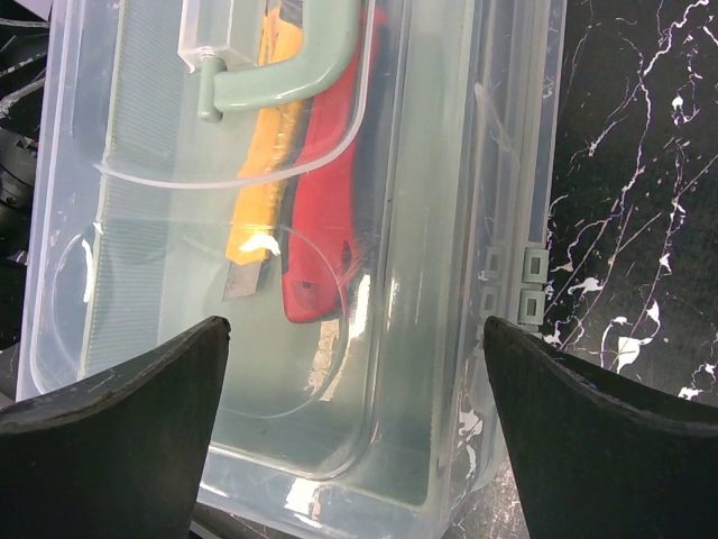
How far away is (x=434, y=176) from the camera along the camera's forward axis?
5.58 inches

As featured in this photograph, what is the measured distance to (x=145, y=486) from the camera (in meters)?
0.091

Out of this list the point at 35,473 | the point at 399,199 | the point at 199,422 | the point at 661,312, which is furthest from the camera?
the point at 661,312

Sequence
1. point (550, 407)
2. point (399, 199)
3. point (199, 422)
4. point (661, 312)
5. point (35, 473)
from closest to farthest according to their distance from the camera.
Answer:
point (35, 473), point (550, 407), point (199, 422), point (399, 199), point (661, 312)

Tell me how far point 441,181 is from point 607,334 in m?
0.218

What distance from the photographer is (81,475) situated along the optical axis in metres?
0.070

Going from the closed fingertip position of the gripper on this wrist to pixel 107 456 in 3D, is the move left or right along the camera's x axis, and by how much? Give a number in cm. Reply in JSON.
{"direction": "left", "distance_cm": 4.4}

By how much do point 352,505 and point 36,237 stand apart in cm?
18.5

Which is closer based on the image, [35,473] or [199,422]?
[35,473]

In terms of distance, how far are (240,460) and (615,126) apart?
30.7 centimetres

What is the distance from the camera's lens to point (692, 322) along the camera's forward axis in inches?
10.84

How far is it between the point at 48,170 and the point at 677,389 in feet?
1.228

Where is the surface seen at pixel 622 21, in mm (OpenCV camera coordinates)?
(178, -174, 299)

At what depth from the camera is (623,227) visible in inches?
11.51

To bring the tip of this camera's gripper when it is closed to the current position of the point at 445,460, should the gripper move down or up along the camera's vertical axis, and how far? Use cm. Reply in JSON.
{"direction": "down", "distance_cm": 4.0}

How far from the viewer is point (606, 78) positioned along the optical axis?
300 mm

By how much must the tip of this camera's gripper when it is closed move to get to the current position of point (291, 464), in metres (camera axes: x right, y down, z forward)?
(-0.025, 0.051, 0.012)

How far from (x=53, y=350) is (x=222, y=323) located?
4.95 inches

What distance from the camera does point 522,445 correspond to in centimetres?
11.6

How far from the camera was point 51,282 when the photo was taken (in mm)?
209

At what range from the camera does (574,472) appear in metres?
0.088

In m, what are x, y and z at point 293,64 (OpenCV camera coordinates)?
(-0.023, -0.069, 0.144)

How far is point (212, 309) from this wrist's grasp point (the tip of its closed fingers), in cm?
11.7

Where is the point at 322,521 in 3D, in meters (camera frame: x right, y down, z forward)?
(-0.014, 0.085, 0.151)

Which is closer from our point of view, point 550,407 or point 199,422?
point 550,407

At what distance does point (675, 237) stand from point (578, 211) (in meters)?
0.061

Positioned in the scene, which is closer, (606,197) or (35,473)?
(35,473)
